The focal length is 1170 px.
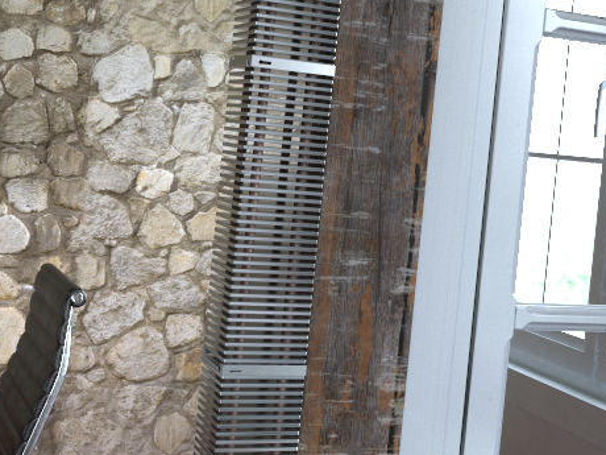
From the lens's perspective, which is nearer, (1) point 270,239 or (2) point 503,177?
(1) point 270,239

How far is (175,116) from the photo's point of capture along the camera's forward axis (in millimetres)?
4494

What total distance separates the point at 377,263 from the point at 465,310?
159mm

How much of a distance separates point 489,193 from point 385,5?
31 cm

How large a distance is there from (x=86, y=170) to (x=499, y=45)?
2.98 meters

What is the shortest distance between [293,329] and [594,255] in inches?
19.4

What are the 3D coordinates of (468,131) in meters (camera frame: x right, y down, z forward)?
(0.23, -0.14, 1.62)

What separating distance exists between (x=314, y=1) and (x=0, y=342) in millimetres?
3143

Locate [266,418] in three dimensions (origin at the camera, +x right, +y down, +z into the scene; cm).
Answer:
(-5, 25, 155)

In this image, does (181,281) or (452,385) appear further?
(181,281)

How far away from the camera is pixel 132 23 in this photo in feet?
14.4

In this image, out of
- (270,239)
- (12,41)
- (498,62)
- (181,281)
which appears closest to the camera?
(270,239)

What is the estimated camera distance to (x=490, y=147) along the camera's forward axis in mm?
1637

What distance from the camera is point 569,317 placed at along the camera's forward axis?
171cm

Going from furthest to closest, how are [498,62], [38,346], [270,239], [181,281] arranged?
[181,281]
[38,346]
[498,62]
[270,239]

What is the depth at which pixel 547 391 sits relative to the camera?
67.9 inches

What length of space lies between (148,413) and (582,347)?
10.1 feet

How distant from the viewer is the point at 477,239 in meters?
1.65

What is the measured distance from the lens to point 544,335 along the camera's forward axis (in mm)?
1715

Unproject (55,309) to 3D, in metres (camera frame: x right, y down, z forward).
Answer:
(-0.53, 0.18, 2.63)

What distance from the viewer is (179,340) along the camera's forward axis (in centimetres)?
460

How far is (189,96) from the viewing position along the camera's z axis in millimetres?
4499

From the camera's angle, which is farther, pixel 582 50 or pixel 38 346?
pixel 38 346
